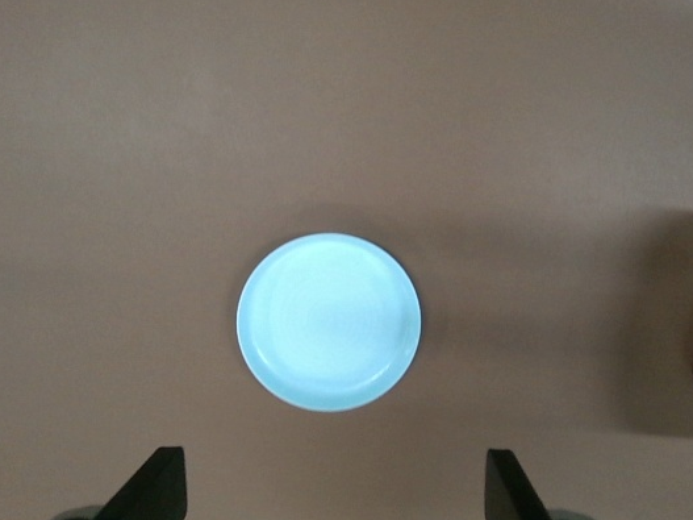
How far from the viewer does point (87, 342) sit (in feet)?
1.731

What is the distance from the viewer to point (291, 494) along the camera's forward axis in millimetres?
561

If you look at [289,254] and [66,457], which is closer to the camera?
[289,254]

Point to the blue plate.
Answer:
(326, 321)

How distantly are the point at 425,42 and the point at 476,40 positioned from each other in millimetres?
50

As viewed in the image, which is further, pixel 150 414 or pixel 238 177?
pixel 150 414

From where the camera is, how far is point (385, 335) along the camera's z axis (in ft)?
1.740

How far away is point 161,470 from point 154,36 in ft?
1.499

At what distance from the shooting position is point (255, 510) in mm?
562

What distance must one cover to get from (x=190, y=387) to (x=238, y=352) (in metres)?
0.065

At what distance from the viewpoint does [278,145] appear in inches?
19.80

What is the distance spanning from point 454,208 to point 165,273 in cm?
29.9

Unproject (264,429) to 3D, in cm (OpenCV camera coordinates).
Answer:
(-8.8, 18.4, 54.8)

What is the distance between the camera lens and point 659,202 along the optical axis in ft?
1.713

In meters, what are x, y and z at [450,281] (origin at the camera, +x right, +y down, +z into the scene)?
(0.109, 0.022, 0.529)

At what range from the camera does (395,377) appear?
20.67 inches

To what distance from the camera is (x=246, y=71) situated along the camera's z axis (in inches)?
19.36

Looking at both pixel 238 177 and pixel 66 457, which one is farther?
pixel 66 457
